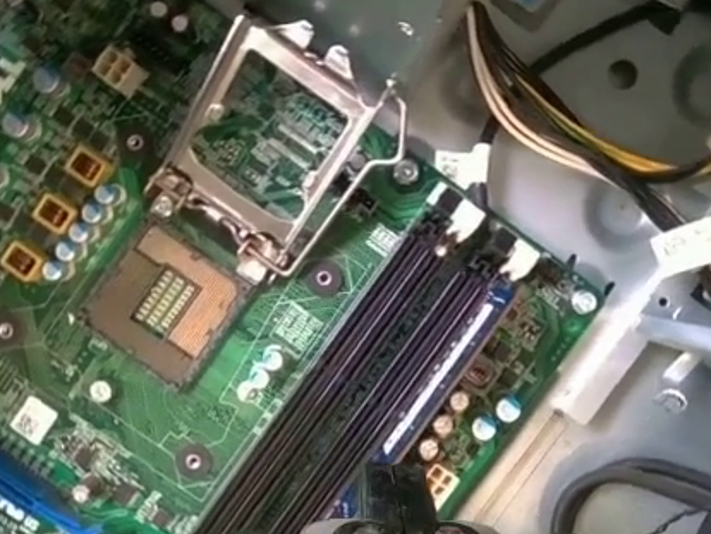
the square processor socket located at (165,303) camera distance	0.22 meters
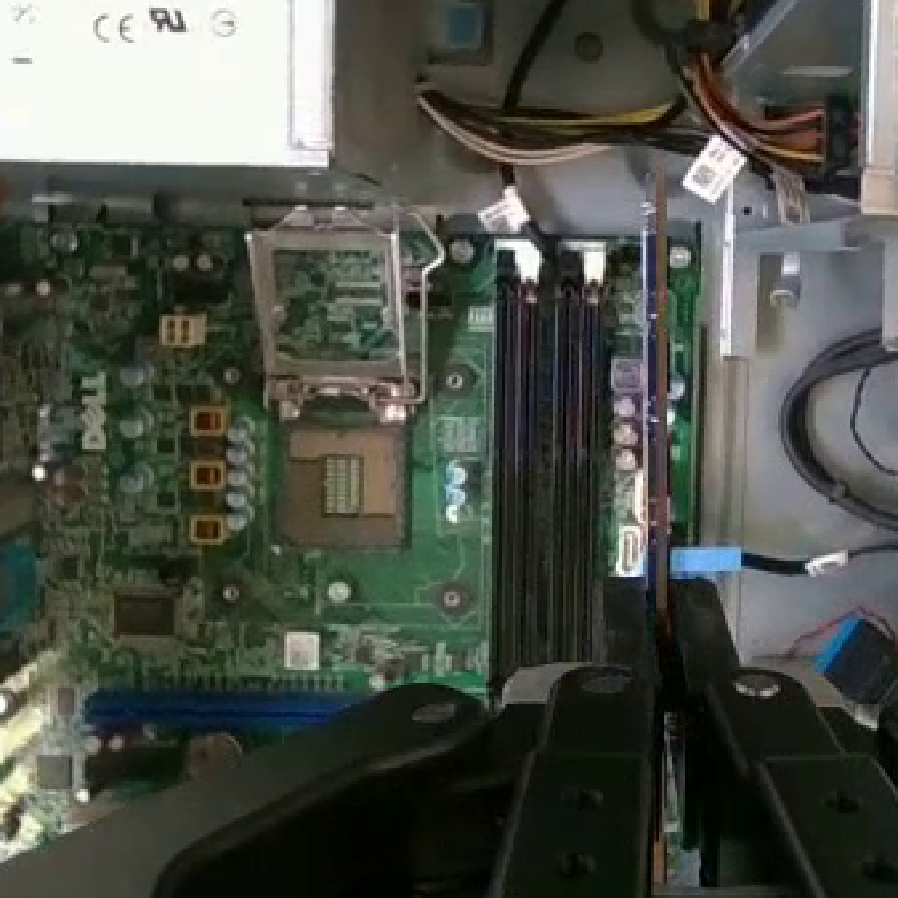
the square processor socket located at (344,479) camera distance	0.36 meters
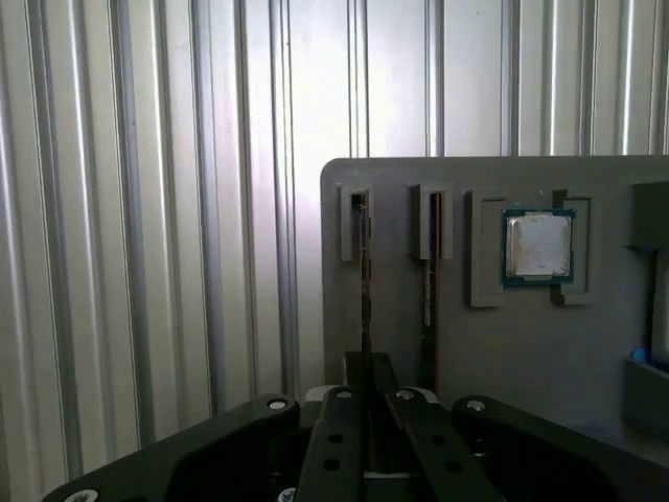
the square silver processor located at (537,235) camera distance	0.20 meters
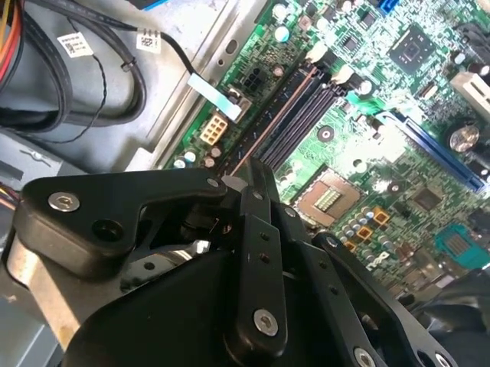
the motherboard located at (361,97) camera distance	0.20 meters
